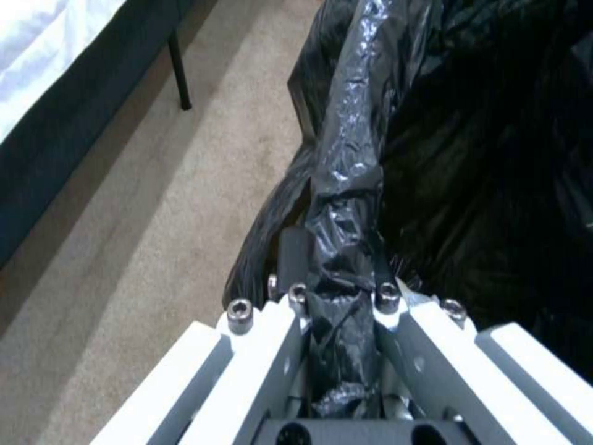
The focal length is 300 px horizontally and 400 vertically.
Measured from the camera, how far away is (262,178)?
74.1 centimetres

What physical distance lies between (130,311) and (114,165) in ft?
0.98

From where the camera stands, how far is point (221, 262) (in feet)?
2.06

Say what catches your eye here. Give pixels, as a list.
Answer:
- black bag [346,185]

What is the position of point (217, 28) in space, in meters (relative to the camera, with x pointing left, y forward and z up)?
(0.267, 1.018, 0.490)

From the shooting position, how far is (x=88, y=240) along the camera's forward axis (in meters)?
0.62

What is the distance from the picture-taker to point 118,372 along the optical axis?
517mm

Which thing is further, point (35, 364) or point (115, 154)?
point (115, 154)

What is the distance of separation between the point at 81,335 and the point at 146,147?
0.36 m

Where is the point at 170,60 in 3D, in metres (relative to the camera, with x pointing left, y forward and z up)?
(0.385, 0.919, 0.369)

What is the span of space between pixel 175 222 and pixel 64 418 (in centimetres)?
31.7

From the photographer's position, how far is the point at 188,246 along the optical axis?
2.097 ft

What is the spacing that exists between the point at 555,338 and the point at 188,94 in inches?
34.48

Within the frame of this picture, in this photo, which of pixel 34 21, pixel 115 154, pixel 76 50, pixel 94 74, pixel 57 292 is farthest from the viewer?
pixel 115 154

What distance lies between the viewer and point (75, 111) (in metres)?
0.44

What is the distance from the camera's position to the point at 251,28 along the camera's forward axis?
1.04m

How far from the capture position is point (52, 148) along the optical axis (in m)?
0.41

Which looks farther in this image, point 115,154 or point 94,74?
point 115,154
